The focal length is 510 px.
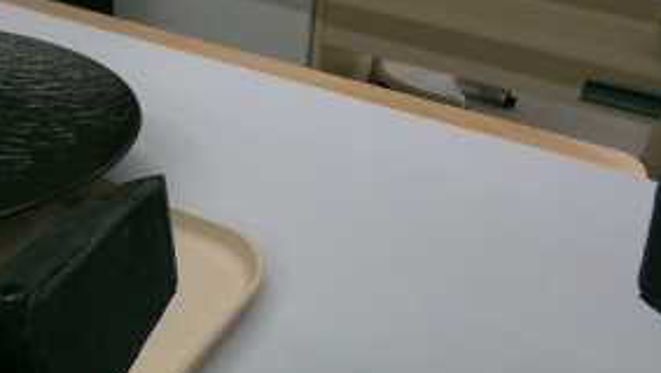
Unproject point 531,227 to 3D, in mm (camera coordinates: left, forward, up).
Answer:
(-123, 305, -25)

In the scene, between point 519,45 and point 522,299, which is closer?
point 522,299

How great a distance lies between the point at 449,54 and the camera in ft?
4.583

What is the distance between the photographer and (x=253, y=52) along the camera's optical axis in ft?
5.402

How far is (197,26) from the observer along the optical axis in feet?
5.542

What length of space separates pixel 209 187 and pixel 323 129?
0.114 metres

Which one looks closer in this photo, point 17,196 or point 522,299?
point 17,196

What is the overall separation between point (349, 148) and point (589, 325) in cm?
19.5

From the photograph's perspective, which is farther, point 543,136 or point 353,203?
point 543,136

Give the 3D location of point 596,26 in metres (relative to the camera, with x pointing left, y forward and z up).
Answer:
(-0.662, 1.201, 0.398)

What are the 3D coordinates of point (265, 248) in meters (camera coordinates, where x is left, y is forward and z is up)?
(0.033, 0.265, -0.031)

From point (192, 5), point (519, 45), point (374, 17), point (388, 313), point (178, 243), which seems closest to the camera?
point (388, 313)

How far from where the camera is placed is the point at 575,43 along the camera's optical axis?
48.83 inches

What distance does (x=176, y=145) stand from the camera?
0.345 metres

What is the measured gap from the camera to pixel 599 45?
4.001 ft

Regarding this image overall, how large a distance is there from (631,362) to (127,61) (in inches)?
17.29

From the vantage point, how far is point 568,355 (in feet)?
0.731

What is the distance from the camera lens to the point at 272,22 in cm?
156.9

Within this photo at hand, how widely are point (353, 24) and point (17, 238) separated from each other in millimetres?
1335

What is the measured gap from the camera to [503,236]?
11.61 inches

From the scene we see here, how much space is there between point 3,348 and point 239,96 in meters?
0.379

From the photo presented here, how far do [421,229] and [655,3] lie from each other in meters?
1.185

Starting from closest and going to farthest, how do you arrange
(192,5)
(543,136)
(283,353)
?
1. (283,353)
2. (543,136)
3. (192,5)
